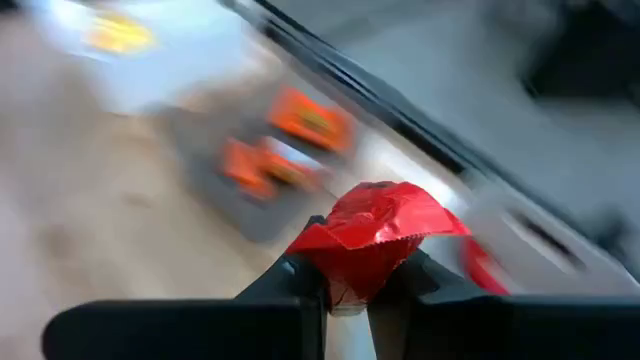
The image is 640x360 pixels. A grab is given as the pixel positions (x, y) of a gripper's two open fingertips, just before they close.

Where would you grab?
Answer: [[258, 209], [295, 146]]

